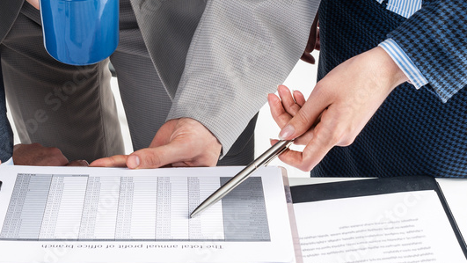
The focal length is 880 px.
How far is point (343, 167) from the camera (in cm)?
112.0
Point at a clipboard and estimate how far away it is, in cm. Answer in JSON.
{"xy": [145, 248], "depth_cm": 76.4}
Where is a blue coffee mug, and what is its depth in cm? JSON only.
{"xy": [79, 14], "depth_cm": 79.8}
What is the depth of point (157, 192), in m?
0.824
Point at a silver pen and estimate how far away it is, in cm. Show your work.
Position in the image: (243, 175)
Edges: (189, 216), (291, 140)
Size in pixels = sqrt((291 - 189)^2 + (216 - 140)^2) = 127 px
Actual size: about 11.8 cm
Depth = focal length * actual size / size in pixels = 880 * 11.8 / 127 = 81.8 cm
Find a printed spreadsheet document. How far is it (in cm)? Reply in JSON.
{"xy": [135, 222], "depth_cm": 79.0}
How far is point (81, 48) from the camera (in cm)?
83.8
